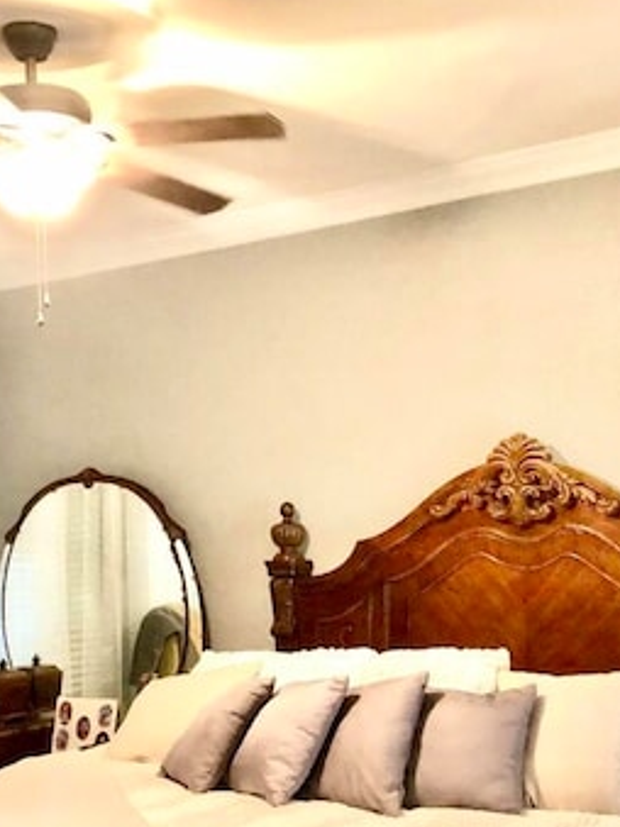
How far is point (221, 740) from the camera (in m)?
3.570
